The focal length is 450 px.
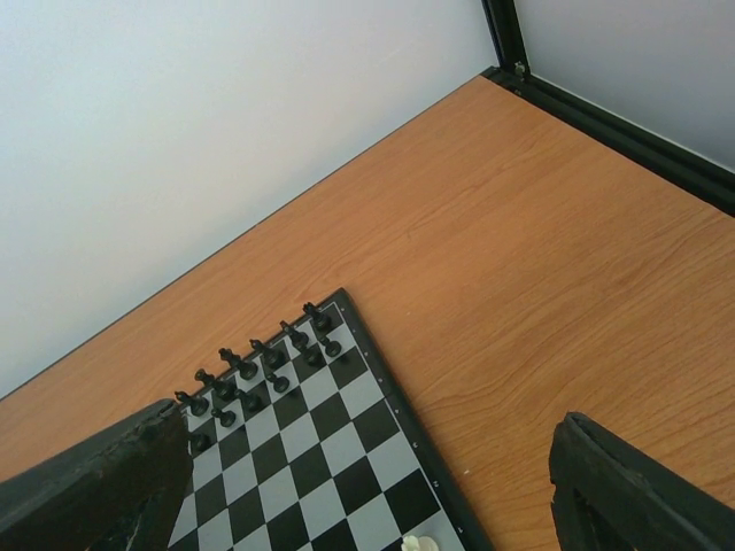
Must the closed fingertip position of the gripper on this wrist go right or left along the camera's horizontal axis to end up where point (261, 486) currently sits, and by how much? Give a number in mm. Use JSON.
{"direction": "left", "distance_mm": 88}

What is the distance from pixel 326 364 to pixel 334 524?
13.5cm

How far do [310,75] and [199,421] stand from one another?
43.7 centimetres

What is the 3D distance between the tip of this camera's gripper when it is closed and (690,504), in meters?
0.056

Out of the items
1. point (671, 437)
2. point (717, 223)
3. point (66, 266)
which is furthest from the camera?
point (66, 266)

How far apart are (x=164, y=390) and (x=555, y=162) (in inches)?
19.72

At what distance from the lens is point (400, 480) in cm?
31.5

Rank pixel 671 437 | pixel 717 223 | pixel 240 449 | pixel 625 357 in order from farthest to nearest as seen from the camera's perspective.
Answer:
pixel 240 449 → pixel 717 223 → pixel 625 357 → pixel 671 437

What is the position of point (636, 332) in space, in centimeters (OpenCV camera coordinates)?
(19.1, 4.2, 31.6)

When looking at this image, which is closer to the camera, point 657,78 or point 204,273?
point 657,78

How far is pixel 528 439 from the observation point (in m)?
0.307

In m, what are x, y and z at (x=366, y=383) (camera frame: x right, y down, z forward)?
(0.000, 0.093, 0.378)

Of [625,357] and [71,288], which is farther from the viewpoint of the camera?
[71,288]

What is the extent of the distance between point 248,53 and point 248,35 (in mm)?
20

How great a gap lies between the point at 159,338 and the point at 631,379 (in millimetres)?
544

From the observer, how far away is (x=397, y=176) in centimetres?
56.4

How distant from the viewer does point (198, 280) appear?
2.092 ft

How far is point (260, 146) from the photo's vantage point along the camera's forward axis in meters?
0.616

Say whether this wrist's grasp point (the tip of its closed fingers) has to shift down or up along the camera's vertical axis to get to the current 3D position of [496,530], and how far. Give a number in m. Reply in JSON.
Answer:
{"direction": "down", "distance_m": 0.131}

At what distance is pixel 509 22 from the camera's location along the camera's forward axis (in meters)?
0.597

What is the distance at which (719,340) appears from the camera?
11.38 inches

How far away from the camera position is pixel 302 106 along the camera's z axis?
23.66 inches

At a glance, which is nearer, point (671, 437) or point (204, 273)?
point (671, 437)

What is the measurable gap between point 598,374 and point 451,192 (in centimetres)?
25.6

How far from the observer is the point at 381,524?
0.302 meters

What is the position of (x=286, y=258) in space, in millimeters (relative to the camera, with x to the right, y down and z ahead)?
(-102, -18, 569)

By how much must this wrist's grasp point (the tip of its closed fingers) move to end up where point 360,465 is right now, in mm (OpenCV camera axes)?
(-7, 111, 240)
